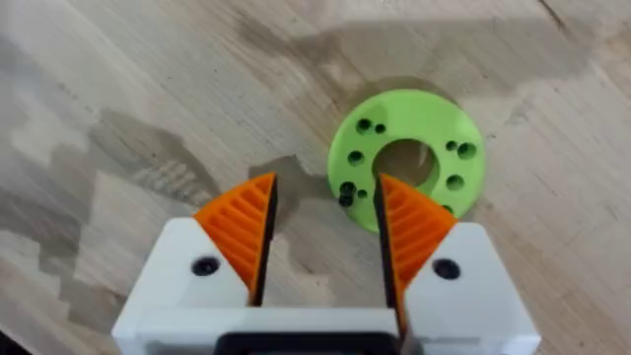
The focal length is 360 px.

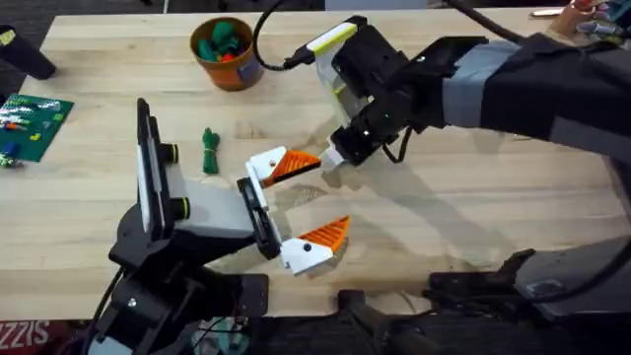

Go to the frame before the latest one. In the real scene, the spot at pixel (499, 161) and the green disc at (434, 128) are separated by 5.4 cm, point to point.
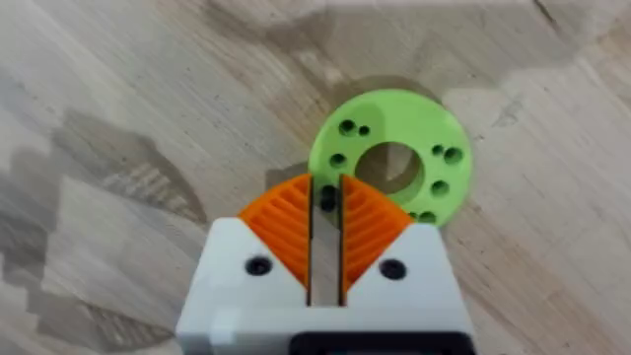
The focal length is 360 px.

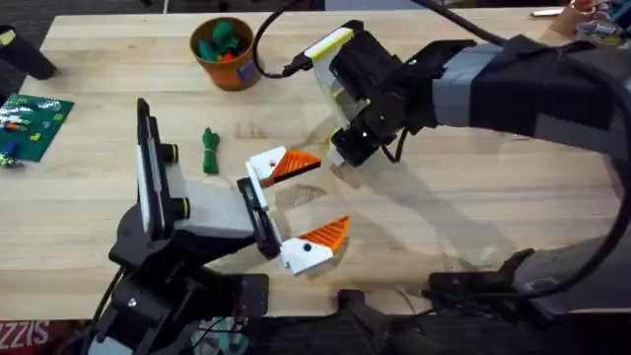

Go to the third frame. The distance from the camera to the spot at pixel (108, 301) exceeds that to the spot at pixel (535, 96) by 6.5 cm.
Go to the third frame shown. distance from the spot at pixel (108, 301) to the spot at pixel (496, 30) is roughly 30.8 cm
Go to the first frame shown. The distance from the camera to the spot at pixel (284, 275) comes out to 25.8 cm.
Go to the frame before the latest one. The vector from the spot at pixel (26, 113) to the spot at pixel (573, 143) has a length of 32.3 cm.
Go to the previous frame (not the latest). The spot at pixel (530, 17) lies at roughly 18.5 cm from the camera.
